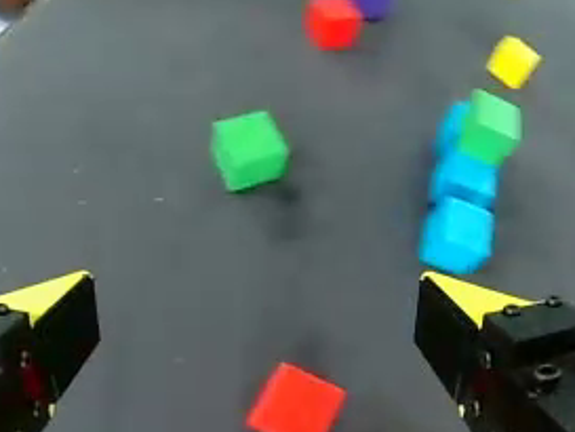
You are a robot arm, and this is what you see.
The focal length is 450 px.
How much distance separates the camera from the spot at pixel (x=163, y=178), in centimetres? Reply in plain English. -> I'd say 24.7 cm.
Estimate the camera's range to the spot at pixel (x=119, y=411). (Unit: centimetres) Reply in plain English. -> The depth is 18.4 cm.
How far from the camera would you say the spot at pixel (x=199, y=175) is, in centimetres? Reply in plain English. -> The depth is 25.2 cm.
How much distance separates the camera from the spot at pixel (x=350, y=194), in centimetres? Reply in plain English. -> The spot at pixel (x=350, y=194) sits about 26.7 cm away.
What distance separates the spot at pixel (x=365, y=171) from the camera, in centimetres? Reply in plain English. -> The spot at pixel (x=365, y=171) sits about 27.7 cm away.
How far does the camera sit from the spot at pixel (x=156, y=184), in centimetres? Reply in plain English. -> Approximately 24.4 cm.
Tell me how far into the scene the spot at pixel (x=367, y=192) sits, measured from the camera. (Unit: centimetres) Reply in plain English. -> About 27.0 cm.
